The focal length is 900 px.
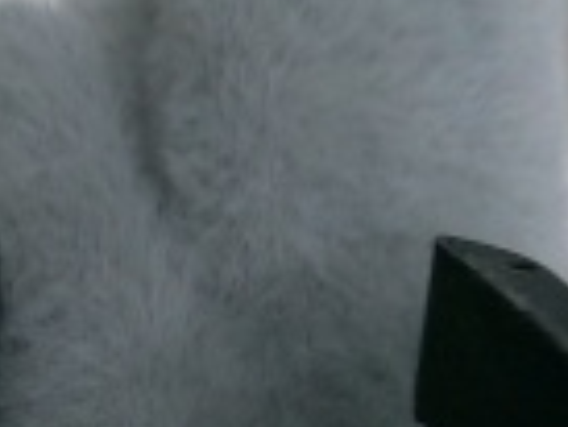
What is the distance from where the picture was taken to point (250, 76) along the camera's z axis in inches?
5.79

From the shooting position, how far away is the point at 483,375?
9.4 cm

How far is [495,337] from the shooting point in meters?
0.092

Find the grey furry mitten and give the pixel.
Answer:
(271, 375)

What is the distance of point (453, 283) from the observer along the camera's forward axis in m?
0.100
